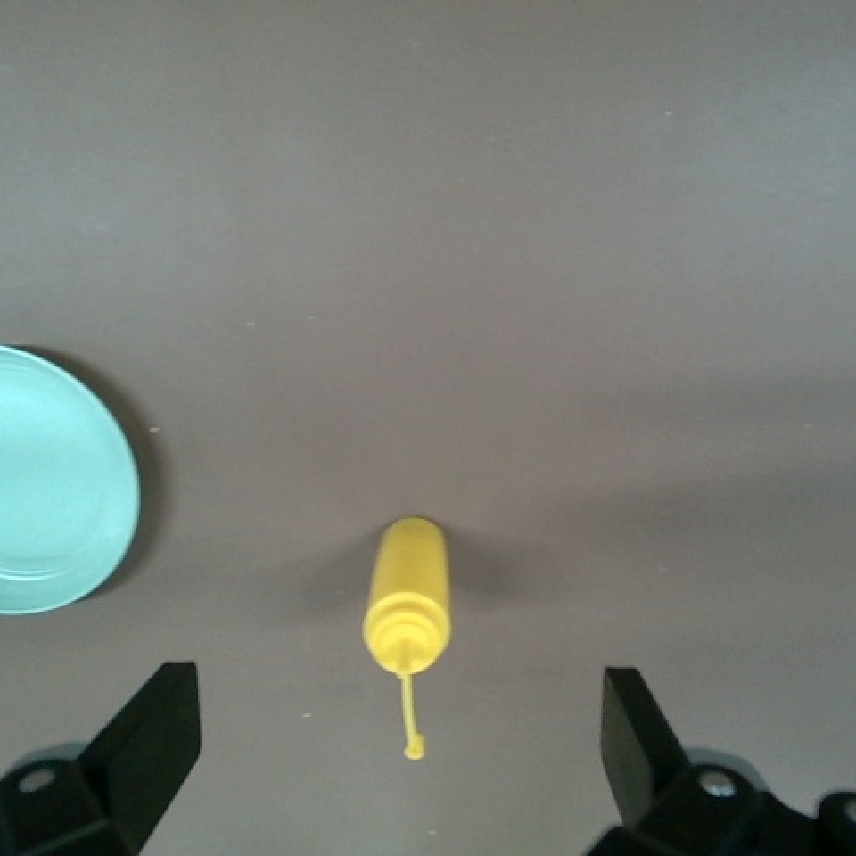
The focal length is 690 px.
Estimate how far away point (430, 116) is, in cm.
45.5
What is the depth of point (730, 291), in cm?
48.5
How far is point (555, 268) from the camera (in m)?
0.479
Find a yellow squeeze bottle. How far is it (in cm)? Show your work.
Pixel: (405, 619)
Endpoints: (364, 627), (446, 644)
Span in pixels = sqrt((446 - 364)^2 + (644 - 627)^2) = 84 px
Real span: about 4.7 cm
Distance from the camera = focal length * real span / span in pixels = 690 * 4.7 / 84 = 38.6 cm
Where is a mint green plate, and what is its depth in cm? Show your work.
Pixel: (6, 468)
Endpoints: (8, 348), (8, 612)
Span in pixels = 612 - 348 = 264 px
Real span: about 19.5 cm
Distance from the camera = focal length * real span / span in pixels = 690 * 19.5 / 264 = 51.0 cm
